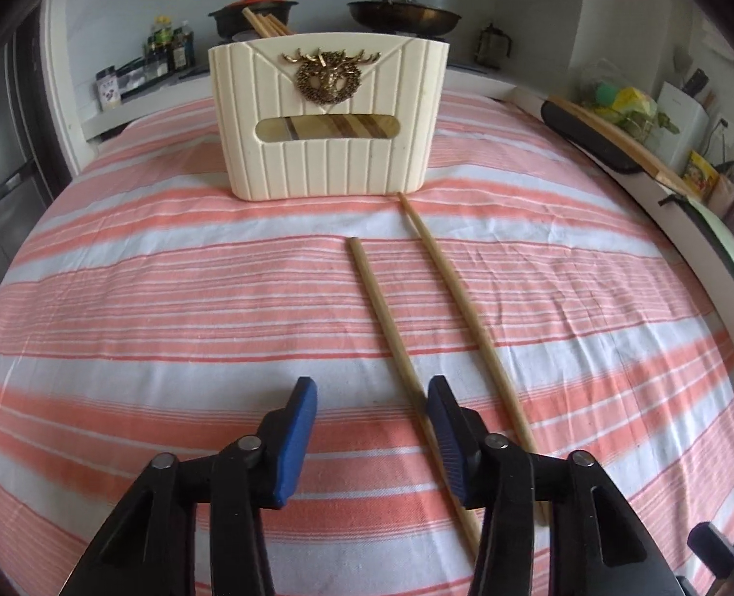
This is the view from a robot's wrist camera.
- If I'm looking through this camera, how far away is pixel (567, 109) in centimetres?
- I'd say 39.8cm.
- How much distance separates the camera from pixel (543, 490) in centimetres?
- Its depth is about 6.0cm.
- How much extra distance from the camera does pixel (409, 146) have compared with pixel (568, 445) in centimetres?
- Close to 8.2cm.
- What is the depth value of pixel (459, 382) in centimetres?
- Its depth is about 13.4cm.
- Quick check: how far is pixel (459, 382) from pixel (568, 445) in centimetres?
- It's about 7.0cm.
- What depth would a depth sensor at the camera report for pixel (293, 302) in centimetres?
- I'd estimate 15.6cm.
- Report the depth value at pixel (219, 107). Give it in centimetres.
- I'd say 15.8cm.
